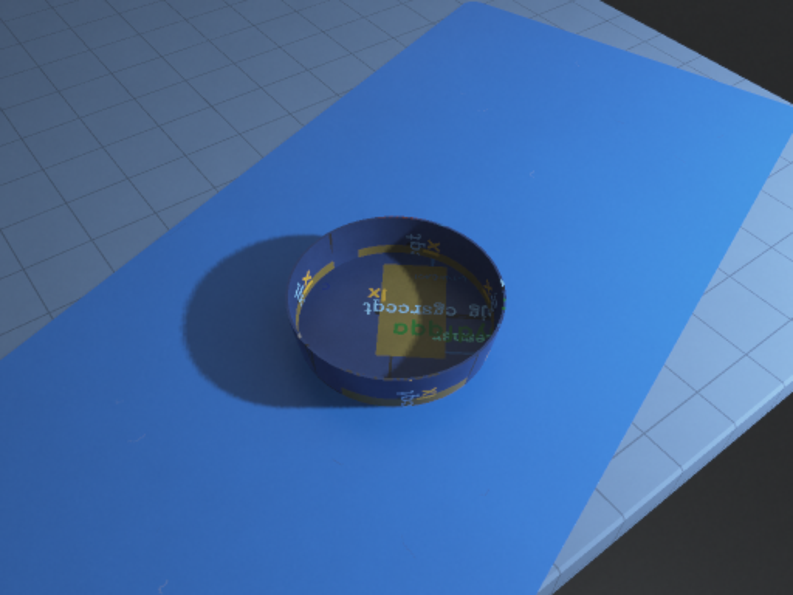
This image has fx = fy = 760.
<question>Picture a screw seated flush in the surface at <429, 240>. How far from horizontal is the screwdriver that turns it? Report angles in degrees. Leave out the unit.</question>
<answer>8</answer>
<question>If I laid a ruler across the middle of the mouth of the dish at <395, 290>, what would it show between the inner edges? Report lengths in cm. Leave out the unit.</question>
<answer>12</answer>
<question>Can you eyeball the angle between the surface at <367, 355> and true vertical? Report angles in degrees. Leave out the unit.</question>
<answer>90</answer>
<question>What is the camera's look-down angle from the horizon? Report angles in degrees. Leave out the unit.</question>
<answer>48</answer>
